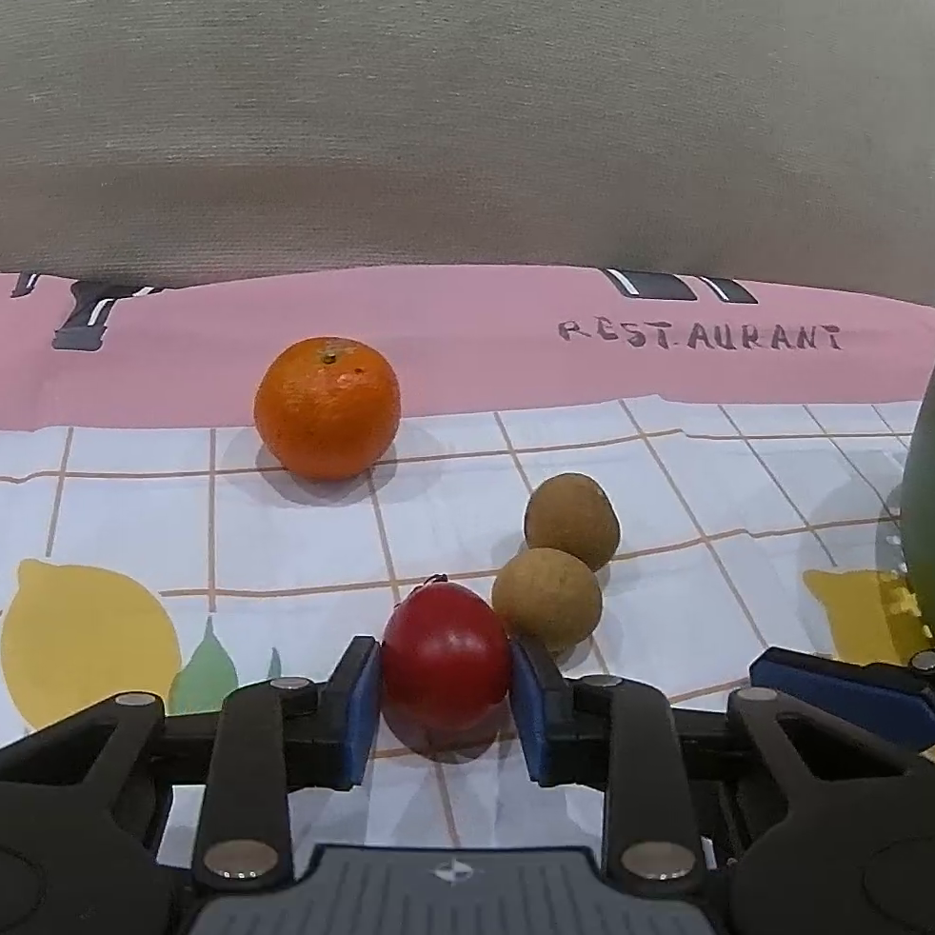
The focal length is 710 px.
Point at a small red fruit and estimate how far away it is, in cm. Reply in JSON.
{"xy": [446, 653], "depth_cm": 13.6}
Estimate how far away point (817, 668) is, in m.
0.151
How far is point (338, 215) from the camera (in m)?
0.320
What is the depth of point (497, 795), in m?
0.149
